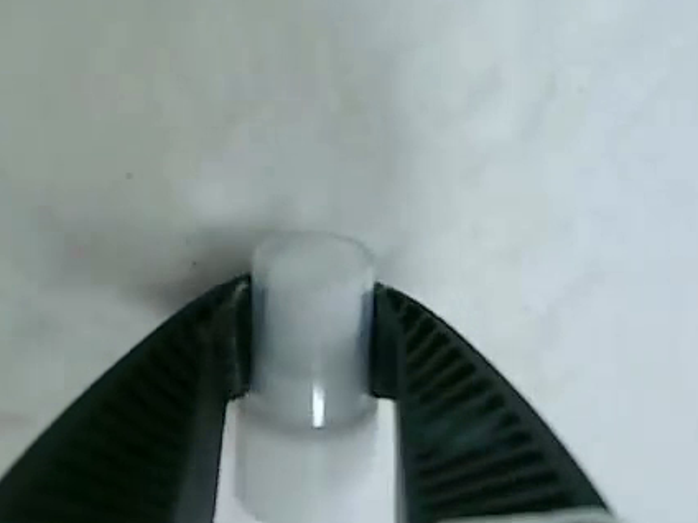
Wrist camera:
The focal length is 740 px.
the spot at pixel (692,298) z distance from camera: 143 mm
the spot at pixel (680,86) range from camera: 126 mm
the spot at pixel (450,510) camera distance: 90 mm
